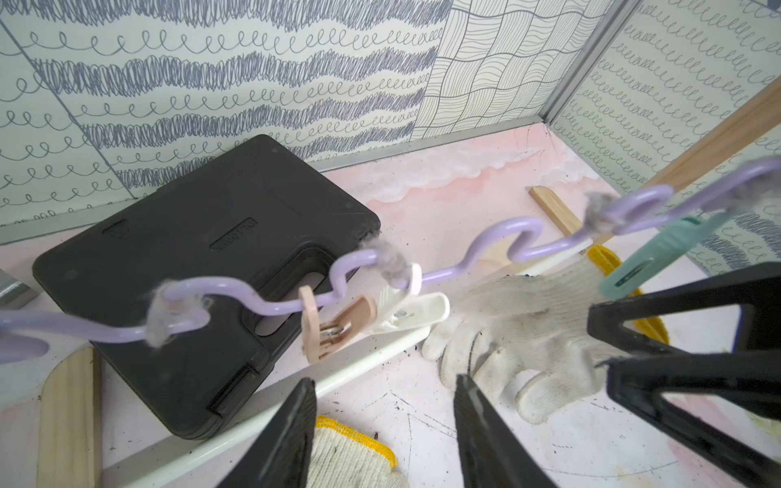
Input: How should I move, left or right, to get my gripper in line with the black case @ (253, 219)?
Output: From what I can see, left.
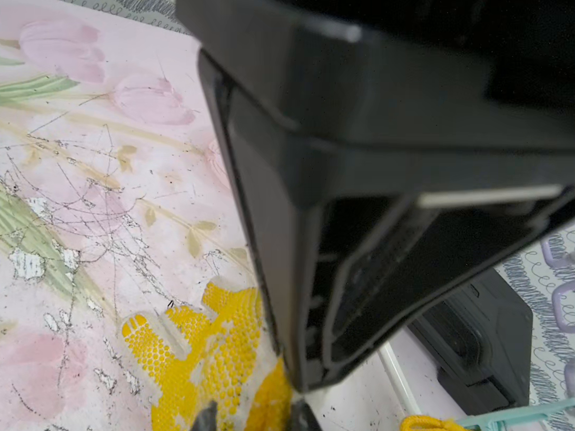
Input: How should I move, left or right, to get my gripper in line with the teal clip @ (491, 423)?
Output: From what I can see, right.
